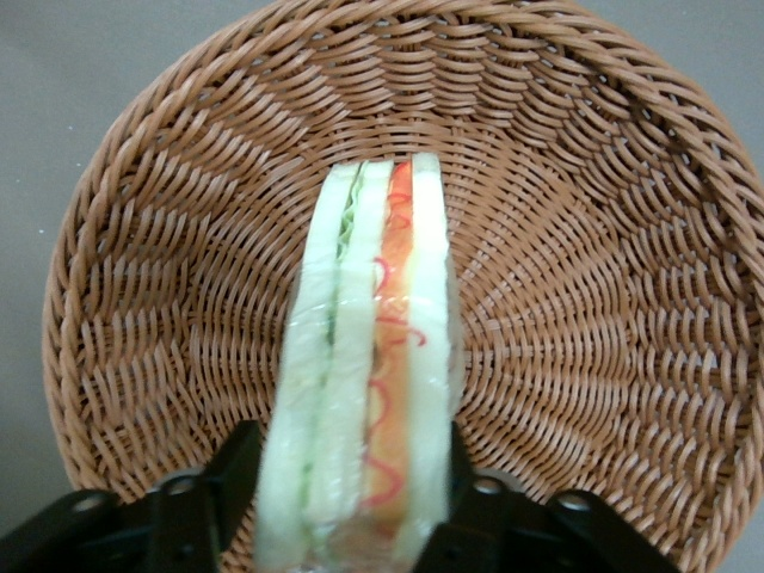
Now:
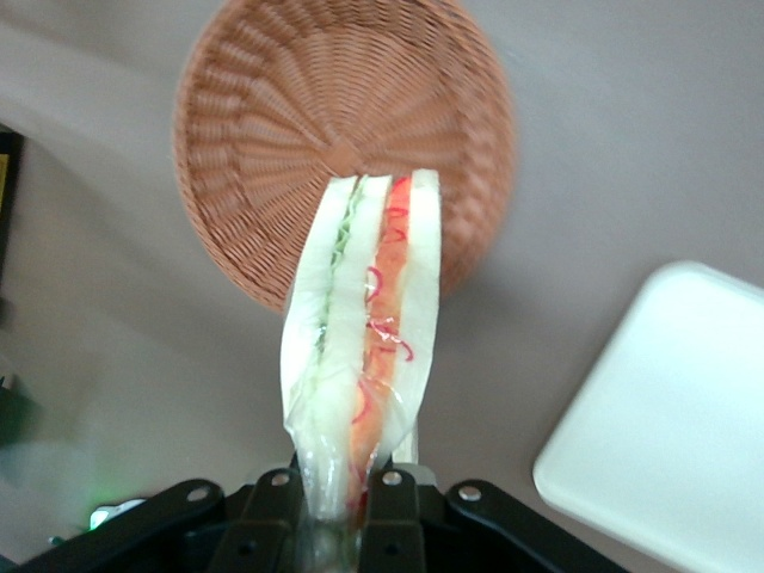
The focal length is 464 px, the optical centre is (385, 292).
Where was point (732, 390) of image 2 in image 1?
out of view
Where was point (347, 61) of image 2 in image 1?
[471, 190]
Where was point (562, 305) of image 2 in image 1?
out of view
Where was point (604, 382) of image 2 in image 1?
out of view
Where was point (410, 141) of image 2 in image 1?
[538, 360]
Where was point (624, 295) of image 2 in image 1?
out of view
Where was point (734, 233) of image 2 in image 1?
out of view
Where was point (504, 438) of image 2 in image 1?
out of view
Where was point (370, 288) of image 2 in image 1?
moved
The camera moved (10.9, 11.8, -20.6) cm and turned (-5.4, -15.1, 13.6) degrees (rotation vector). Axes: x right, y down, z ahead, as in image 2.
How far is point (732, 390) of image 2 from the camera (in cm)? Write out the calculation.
Match in image 1: out of view, so can't triangulate
Estimated depth: about 40.8 cm
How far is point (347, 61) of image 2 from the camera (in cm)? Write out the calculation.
Match in image 1: (471, 190)
Lens distortion: small
Without the rotation = (471, 190) rotated by (5.4, 15.1, -13.6) degrees = (574, 97)
Disparity in x = 574 - 347 = 227 px
Pixels from centre = 574 - 385 = 189 px
Depth = (focal length * move right - pixels from centre * move ahead) / disparity = (464 * 10.9 - 189 * (-20.6)) / 227 = (5057.6 - (-3893.4)) / 227 = 8951 / 227 = 39.4 cm
